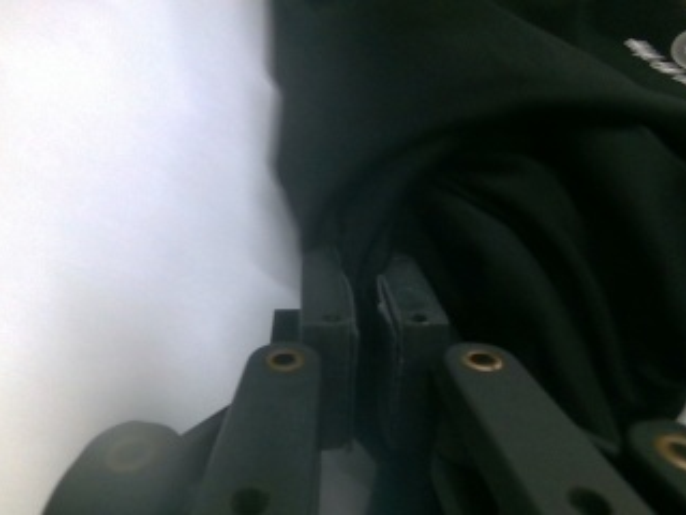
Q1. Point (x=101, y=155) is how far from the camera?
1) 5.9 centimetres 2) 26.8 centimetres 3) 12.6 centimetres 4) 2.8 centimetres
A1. 3)

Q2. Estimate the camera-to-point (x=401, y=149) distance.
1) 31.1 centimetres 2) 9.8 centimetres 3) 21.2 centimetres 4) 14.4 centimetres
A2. 2)

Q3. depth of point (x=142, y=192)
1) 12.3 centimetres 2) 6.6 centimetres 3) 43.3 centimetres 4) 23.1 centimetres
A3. 1)

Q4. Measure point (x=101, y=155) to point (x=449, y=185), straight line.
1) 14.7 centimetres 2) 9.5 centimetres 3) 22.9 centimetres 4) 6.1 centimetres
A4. 2)

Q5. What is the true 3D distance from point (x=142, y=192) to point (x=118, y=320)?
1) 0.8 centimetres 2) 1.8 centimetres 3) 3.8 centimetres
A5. 3)

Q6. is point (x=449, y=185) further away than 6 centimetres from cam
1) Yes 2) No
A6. 1)

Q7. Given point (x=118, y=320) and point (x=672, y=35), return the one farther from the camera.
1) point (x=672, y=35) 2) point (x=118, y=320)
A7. 1)

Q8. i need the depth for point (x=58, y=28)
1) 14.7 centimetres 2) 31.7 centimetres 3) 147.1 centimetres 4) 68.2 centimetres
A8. 1)

